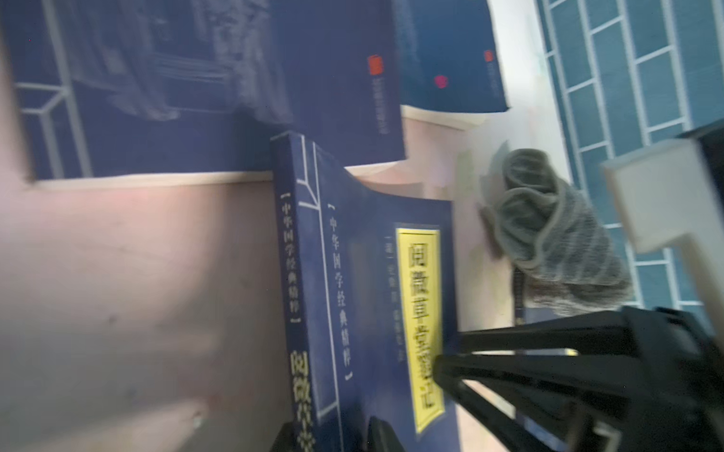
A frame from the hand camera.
Question: depth from camera for the surface at x=528, y=380
A rough figure will do. Reply in plain English.
Answer: The surface at x=528, y=380 appears at a camera distance of 15 cm.

Question: What's the camera depth reading for the surface at x=47, y=183? A rough figure will do. Reply in plain English.
Answer: In camera coordinates, the surface at x=47, y=183 has a depth of 7 cm.

Question: If I'm looking through this camera, how far away is the surface at x=639, y=273? A rough figure will do. Reply in plain English.
Answer: The surface at x=639, y=273 lies at roughly 55 cm from the camera.

Question: If I'm looking through this camera, how far away is the surface at x=352, y=411? A rough figure will do. Reply in plain English.
Answer: The camera is separated from the surface at x=352, y=411 by 9 cm.

Question: Which is farther out, the surface at x=99, y=425 or the surface at x=552, y=7? Reply in plain English.
Answer: In this photo, of the surface at x=99, y=425 and the surface at x=552, y=7, the more distant one is the surface at x=552, y=7.

Question: What is the distance between the camera and the surface at x=167, y=203? A rough figure will do. Reply in plain English.
Answer: The camera depth at the surface at x=167, y=203 is 9 cm.

Question: Tell me how far it is between the surface at x=552, y=7 and the surface at x=528, y=380. A rough figure will do. Reply in plain English.
Answer: A straight line from the surface at x=552, y=7 to the surface at x=528, y=380 would be 59 cm long.

